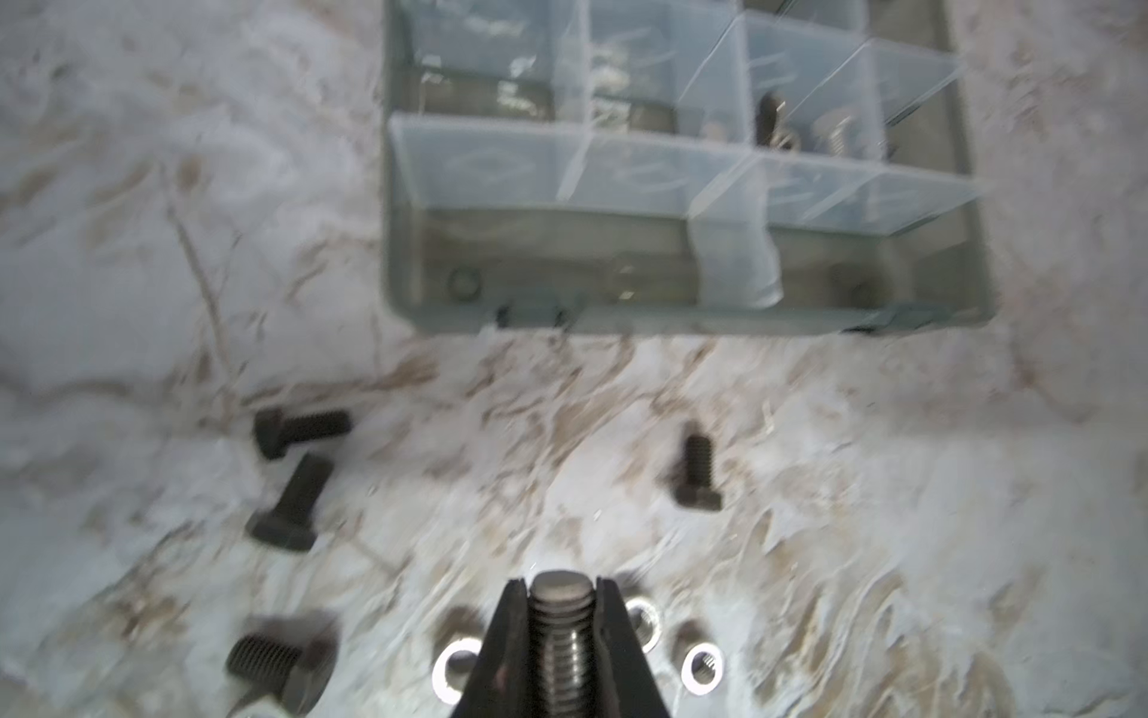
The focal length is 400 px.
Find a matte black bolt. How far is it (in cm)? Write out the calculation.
Position in the image: (284, 669)
Endpoints: (243, 637), (325, 686)
Span in pixels = √((325 - 243)² + (686 - 637)²) = 96 px
True span ≈ 3.5 cm
Depth = focal length × true span / span in pixels = 400 × 3.5 / 96 = 14.6 cm
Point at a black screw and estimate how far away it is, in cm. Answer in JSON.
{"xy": [277, 432], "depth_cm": 15.5}
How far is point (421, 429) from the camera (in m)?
0.181
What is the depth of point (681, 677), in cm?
19.4
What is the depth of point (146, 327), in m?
0.161
